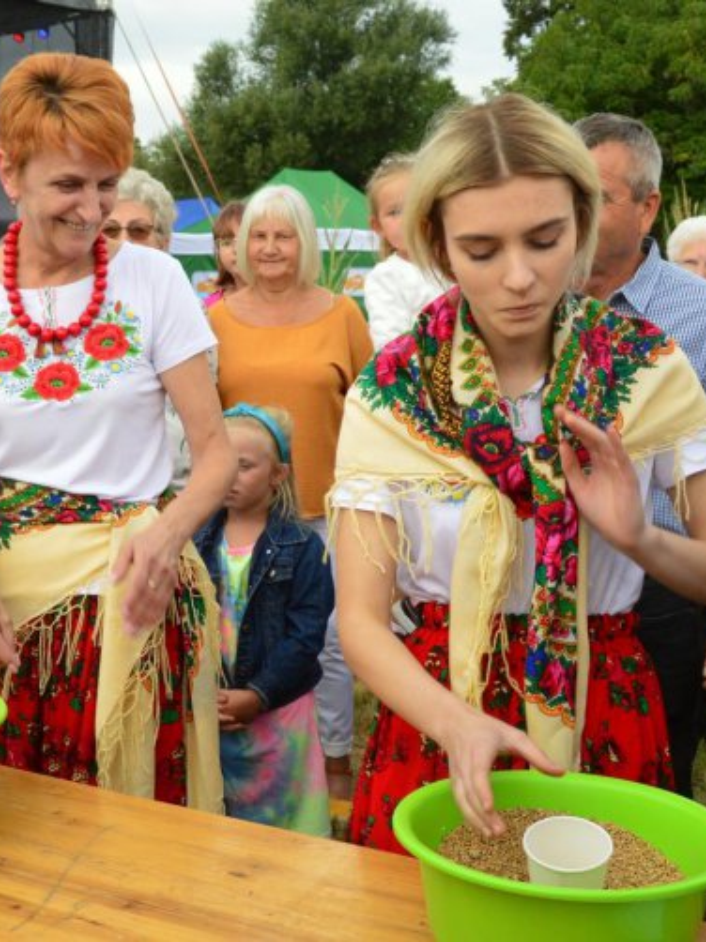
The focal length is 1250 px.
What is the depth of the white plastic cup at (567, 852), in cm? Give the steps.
Edge pixels: (523, 851), (613, 851)
Actual size ≈ 9.6 cm
Apparent size = 613 − 523 = 90 px
Distance = focal length × actual size ÷ apparent size = 1250 × 9.6 ÷ 90 = 133.3 cm
